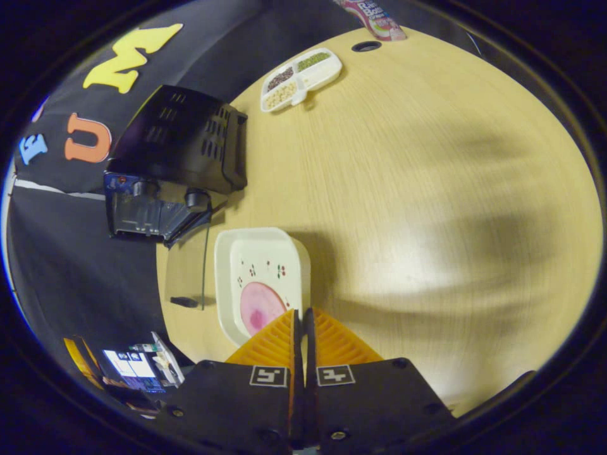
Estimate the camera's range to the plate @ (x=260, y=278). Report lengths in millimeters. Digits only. 195
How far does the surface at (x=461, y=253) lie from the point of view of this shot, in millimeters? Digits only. 109
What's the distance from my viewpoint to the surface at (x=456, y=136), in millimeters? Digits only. 113
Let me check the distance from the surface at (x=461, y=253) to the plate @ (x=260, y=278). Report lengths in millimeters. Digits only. 180
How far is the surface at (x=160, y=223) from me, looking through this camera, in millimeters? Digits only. 428
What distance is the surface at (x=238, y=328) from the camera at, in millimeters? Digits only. 214
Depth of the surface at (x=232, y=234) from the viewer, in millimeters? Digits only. 218
